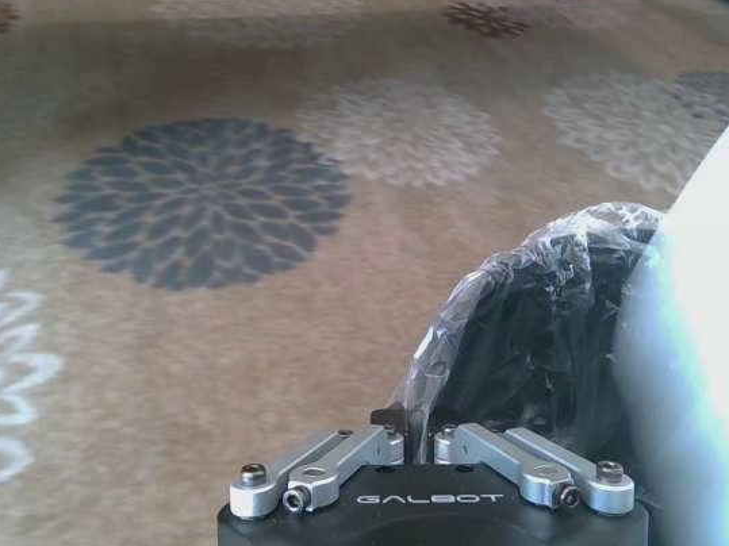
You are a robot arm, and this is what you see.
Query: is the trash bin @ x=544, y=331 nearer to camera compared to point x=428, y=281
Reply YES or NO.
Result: YES
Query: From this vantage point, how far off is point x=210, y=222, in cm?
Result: 69.3 centimeters
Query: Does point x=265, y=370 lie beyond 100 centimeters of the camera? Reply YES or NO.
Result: NO
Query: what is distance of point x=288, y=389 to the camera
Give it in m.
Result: 0.527 meters
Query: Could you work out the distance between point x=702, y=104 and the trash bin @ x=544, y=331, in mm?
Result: 1096 millimeters
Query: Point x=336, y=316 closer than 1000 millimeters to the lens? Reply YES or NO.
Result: YES
